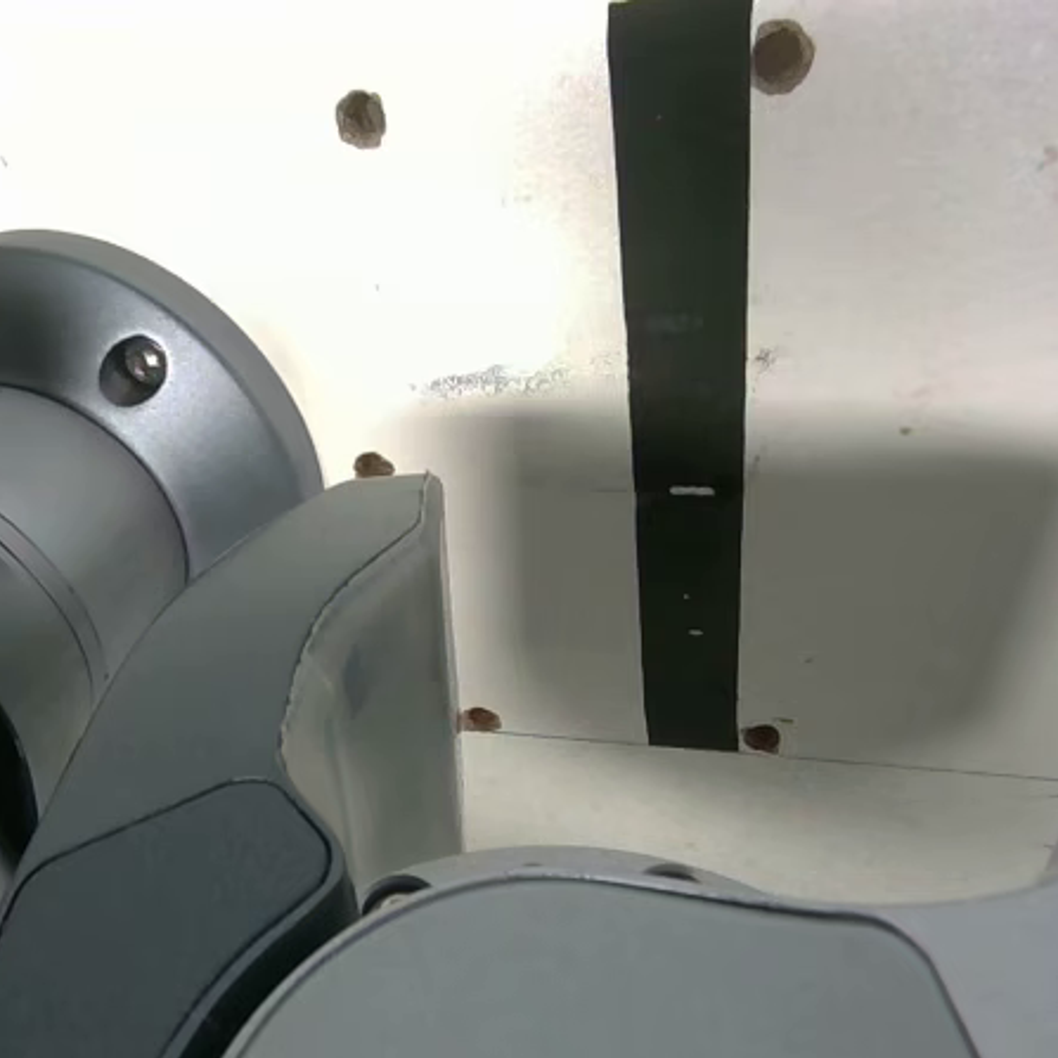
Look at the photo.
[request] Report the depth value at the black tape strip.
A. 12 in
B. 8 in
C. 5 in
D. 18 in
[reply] C
